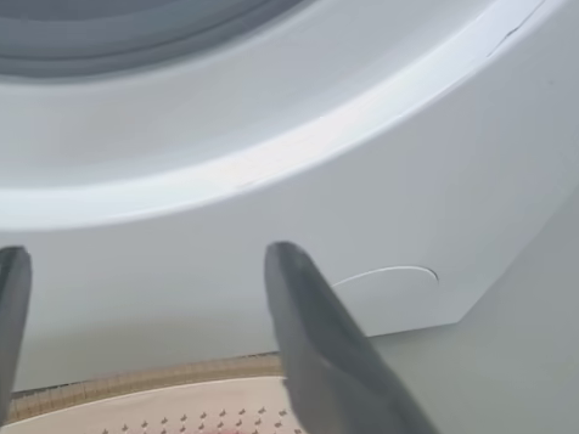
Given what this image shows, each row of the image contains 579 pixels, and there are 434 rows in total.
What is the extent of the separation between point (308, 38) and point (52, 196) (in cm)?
15.0

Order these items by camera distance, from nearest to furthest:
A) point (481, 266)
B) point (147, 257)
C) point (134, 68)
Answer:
point (134, 68), point (147, 257), point (481, 266)

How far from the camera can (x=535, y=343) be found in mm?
596

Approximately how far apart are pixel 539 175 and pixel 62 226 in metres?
0.28

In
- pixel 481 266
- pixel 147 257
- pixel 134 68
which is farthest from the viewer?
pixel 481 266

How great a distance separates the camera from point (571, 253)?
680 millimetres

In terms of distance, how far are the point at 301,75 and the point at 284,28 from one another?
0.101ft

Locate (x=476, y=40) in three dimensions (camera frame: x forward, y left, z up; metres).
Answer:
(0.303, -0.085, 0.082)

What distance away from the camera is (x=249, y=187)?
32.2cm

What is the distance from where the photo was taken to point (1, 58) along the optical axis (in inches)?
9.36

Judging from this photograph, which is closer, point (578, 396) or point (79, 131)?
point (79, 131)

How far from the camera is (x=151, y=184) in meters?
0.32

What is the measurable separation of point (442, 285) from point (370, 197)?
0.15 m

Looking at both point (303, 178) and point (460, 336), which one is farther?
point (460, 336)

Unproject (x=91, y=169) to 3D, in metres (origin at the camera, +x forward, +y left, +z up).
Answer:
(0.300, 0.102, 0.025)

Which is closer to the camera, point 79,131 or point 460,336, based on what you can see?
point 79,131

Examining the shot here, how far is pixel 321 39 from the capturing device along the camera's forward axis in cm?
28.7

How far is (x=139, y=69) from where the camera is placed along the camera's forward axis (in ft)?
0.88

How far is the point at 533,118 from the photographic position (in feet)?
1.14

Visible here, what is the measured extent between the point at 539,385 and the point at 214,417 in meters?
0.32

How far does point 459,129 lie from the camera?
13.16 inches

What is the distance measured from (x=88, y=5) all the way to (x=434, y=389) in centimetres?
42.9

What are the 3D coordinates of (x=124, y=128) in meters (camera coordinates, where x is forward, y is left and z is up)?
(0.289, 0.081, 0.045)
